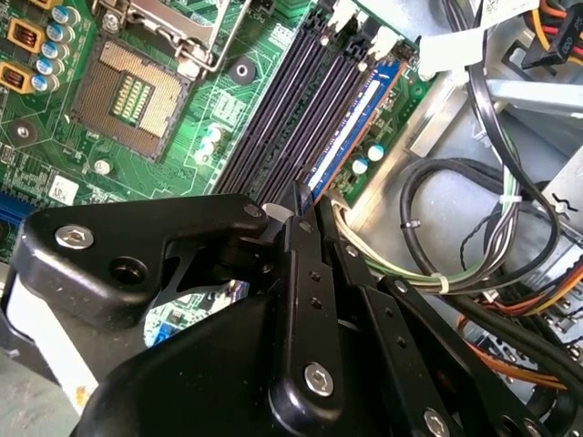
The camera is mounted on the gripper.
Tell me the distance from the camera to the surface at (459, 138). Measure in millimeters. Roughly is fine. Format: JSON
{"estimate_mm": 192}
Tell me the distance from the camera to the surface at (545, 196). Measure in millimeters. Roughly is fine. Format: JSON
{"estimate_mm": 150}
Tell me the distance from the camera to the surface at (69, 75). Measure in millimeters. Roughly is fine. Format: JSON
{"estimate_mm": 157}
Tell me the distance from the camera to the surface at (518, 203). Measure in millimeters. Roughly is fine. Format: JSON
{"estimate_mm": 159}
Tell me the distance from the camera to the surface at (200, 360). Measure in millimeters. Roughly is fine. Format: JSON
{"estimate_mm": 64}
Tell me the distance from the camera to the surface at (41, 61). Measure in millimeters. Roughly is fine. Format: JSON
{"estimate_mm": 149}
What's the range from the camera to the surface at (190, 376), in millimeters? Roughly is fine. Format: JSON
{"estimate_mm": 60}
